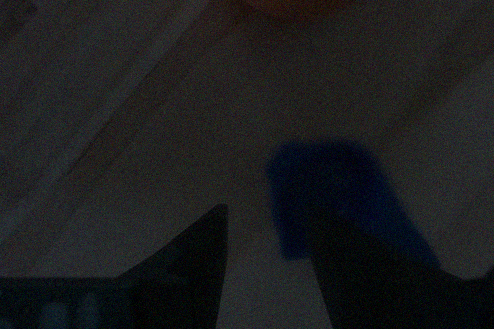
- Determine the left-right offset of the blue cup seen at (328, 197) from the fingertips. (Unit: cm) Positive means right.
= 3.1
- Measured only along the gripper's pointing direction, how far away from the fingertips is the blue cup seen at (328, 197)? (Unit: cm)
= 3.3
